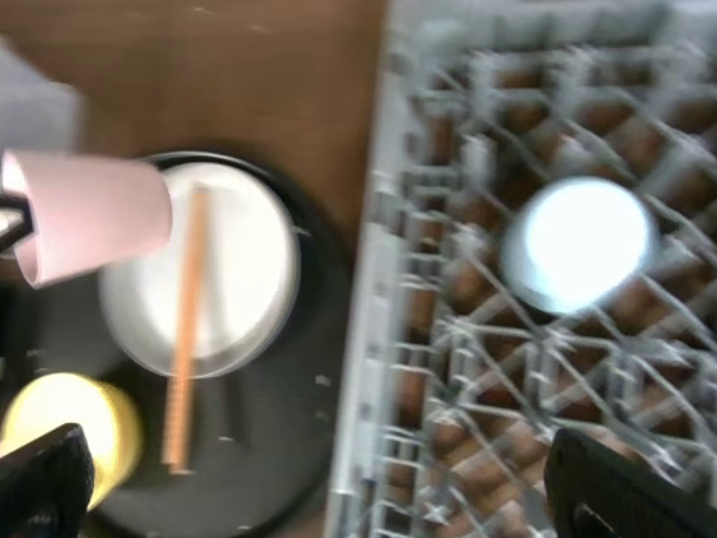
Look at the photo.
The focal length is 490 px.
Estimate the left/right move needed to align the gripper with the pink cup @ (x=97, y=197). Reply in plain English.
The off-center distance of the pink cup @ (x=97, y=197) from the gripper centerline is 0.150 m to the left.
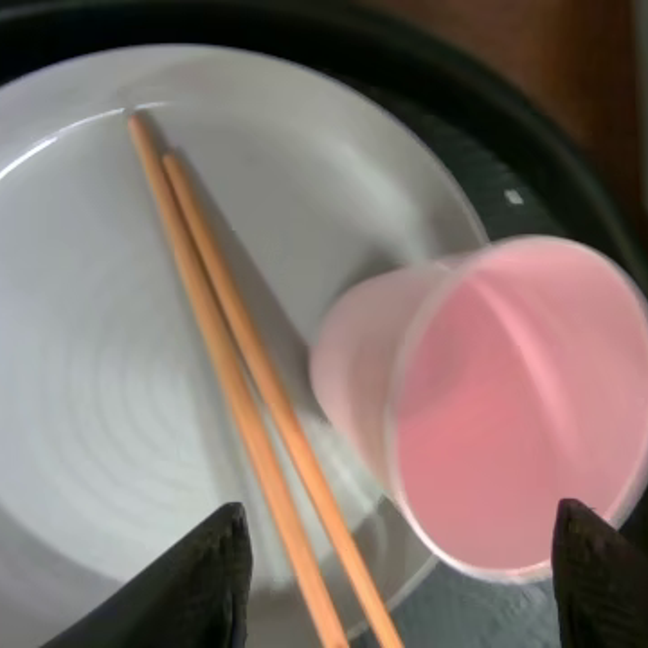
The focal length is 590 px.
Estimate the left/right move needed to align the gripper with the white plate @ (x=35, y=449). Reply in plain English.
The off-center distance of the white plate @ (x=35, y=449) from the gripper centerline is 0.109 m to the left.
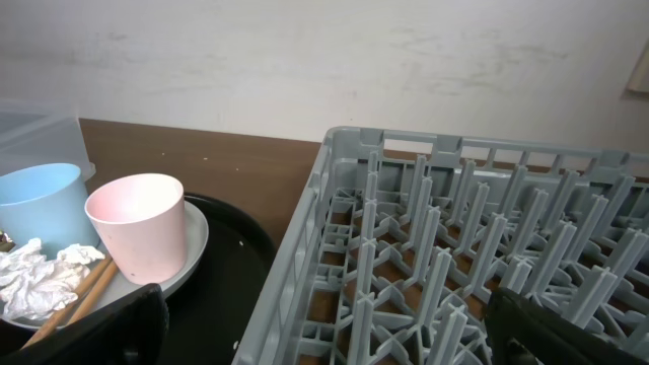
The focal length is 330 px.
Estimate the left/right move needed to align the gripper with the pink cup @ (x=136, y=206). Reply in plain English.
The off-center distance of the pink cup @ (x=136, y=206) from the gripper centerline is 0.179 m to the left.
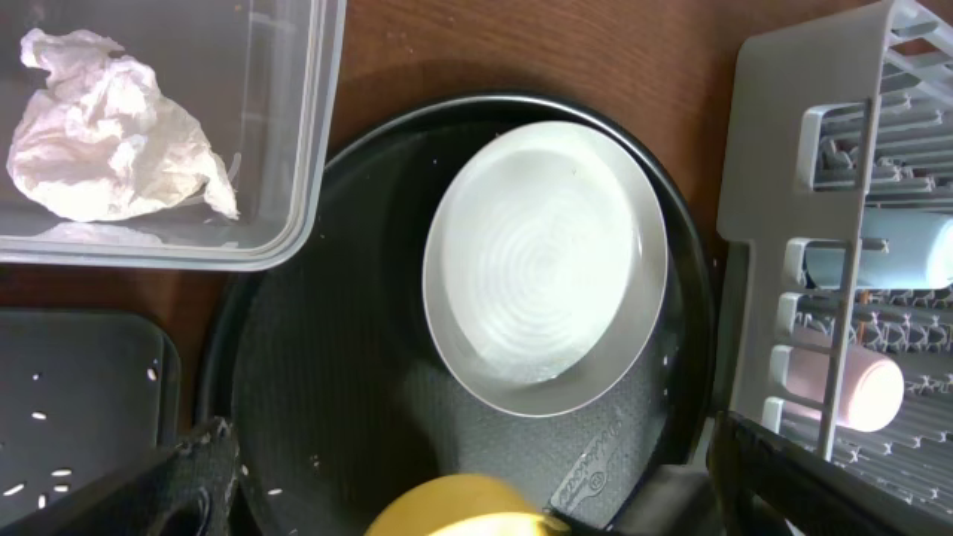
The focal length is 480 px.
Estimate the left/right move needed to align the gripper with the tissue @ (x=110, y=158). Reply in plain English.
The off-center distance of the tissue @ (x=110, y=158) from the gripper centerline is 0.127 m to the left.
